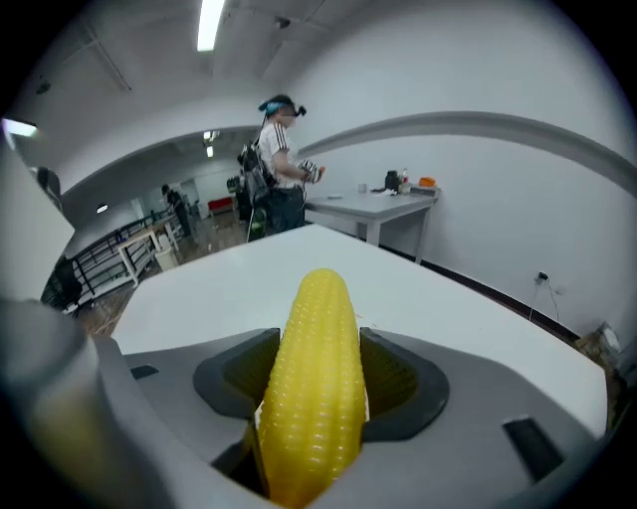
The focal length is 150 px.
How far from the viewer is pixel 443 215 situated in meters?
1.154

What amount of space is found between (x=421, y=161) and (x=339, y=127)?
109.0cm

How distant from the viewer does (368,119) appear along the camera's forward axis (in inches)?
49.06

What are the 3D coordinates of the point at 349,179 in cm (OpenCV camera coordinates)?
(41.6, -99.7, 188.2)

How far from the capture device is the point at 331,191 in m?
2.221

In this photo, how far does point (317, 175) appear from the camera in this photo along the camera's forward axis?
1045 millimetres

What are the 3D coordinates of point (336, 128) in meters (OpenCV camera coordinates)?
(0.231, -1.599, 1.594)

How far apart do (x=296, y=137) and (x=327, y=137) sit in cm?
83.9

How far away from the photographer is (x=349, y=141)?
64.29 inches

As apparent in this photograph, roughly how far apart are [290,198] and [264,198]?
0.182 metres

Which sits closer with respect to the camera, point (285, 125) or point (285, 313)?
point (285, 313)

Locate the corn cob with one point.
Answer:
(317, 378)

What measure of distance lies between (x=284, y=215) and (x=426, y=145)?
1.416 meters

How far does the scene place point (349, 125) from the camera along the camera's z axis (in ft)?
4.742

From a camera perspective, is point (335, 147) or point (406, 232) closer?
point (406, 232)

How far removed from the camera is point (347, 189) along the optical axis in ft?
6.467

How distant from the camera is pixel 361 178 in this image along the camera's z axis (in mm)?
1734

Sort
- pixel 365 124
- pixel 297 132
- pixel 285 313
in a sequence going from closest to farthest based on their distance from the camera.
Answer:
pixel 285 313, pixel 365 124, pixel 297 132
